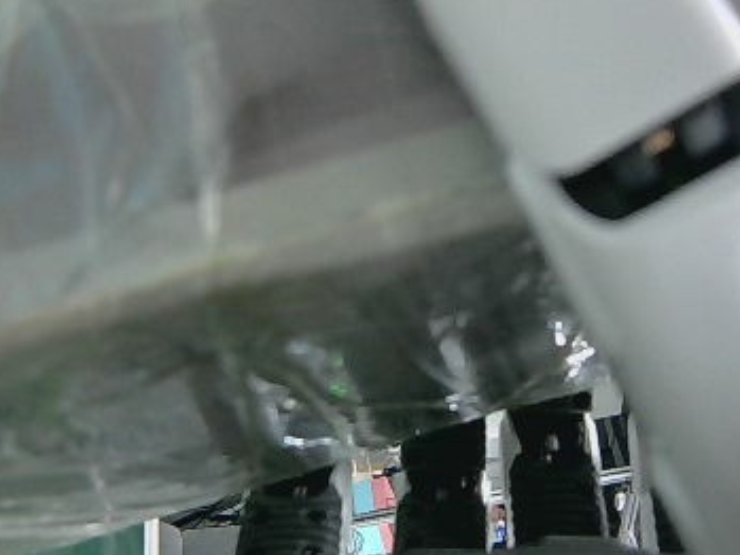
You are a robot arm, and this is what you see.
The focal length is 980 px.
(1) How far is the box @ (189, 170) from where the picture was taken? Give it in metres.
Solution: Depth: 0.096m.
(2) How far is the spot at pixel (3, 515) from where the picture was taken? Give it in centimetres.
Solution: 14.8cm from the camera.
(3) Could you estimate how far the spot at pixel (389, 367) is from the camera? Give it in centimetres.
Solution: I'd estimate 12.7cm.
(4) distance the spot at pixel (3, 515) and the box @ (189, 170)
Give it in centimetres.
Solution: That's roughly 7.7cm.
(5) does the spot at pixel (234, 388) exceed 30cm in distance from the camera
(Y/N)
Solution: N.
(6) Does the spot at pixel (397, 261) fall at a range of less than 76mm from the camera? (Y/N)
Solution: N.
